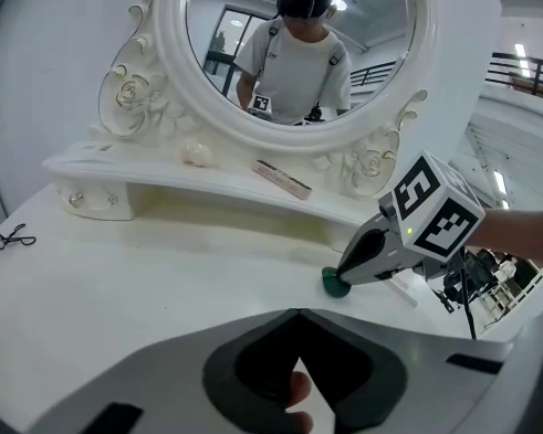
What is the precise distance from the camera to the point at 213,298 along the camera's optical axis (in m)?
0.185

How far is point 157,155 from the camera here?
0.261 meters

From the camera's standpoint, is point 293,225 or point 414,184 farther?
point 293,225

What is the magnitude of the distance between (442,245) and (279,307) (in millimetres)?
198

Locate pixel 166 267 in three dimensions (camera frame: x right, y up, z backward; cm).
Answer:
(-13.9, -6.4, -20.0)

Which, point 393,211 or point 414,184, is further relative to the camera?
point 393,211

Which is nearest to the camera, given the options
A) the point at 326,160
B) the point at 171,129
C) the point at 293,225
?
the point at 171,129

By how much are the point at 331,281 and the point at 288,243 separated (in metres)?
0.115

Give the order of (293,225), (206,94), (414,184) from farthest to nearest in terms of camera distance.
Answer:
(293,225) → (206,94) → (414,184)

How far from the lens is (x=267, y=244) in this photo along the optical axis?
299mm

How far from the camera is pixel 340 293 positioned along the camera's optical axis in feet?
0.737

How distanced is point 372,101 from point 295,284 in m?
0.401

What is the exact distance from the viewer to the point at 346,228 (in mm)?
309

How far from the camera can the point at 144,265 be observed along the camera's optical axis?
0.628 feet

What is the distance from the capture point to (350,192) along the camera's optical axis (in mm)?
385

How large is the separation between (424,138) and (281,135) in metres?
0.406

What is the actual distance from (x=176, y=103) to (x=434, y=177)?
380mm

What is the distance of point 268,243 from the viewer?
302mm

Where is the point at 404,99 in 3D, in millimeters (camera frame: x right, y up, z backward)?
(278, 268, -258)

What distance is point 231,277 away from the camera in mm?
218

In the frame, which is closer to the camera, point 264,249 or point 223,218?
point 264,249

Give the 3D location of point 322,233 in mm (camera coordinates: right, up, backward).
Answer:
(121, -39, -384)

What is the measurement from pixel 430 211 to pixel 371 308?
0.205 m
